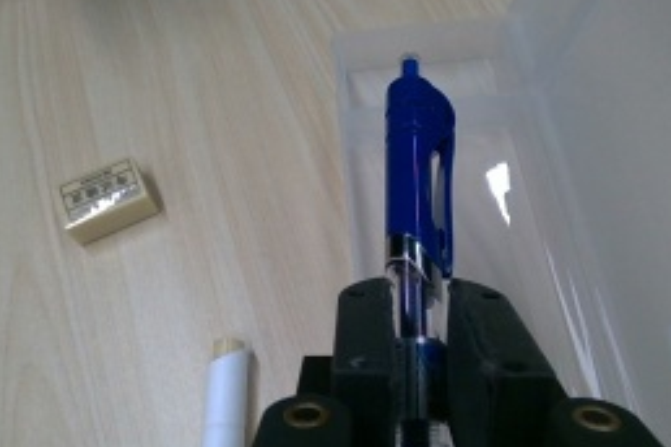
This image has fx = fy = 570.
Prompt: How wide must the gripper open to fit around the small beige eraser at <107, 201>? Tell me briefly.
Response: Approximately 31 mm.

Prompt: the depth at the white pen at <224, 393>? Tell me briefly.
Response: Somewhere near 175 mm.

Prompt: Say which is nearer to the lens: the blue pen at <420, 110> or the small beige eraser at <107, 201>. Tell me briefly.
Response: The blue pen is closest.

